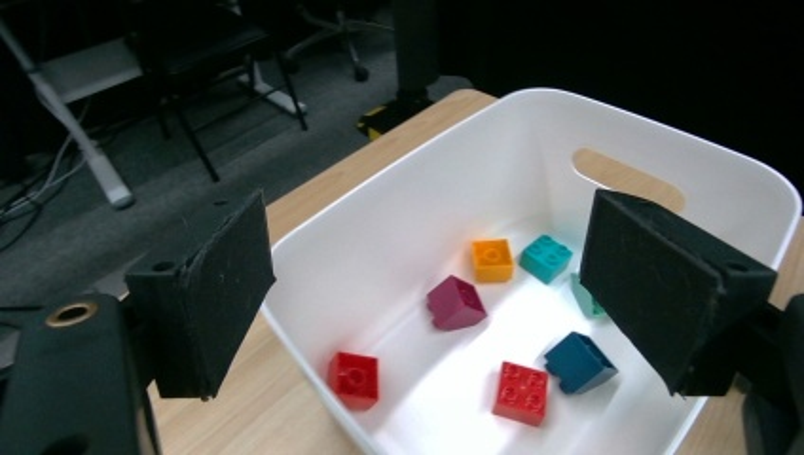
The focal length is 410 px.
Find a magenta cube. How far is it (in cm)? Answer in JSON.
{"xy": [454, 298], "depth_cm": 31.9}
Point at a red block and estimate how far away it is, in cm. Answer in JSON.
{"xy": [520, 402], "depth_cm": 27.2}
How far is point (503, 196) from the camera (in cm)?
36.0
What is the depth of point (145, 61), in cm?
132.3
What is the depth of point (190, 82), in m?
2.040
